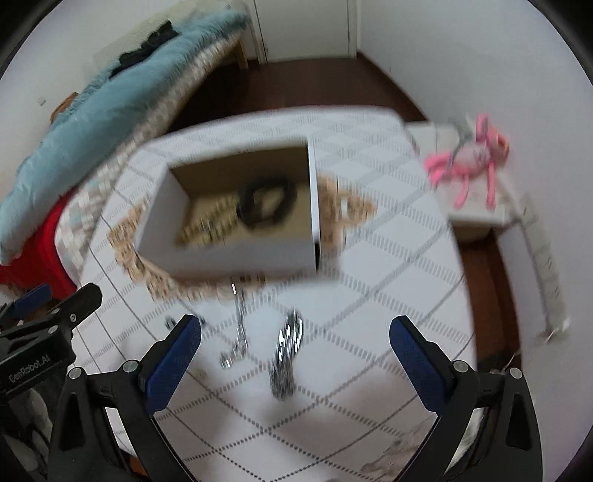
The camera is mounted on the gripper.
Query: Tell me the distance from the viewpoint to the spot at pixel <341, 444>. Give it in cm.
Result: Somewhere near 15.4 cm.
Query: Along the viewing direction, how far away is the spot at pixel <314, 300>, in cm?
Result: 21.9 cm, roughly.
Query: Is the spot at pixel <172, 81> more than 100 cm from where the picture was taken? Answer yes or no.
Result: No
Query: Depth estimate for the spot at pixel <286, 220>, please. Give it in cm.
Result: Close to 25.9 cm.
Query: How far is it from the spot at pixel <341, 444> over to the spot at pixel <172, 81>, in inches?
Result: I get 38.3 in.
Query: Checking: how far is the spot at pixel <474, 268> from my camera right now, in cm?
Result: That's 62.2 cm.
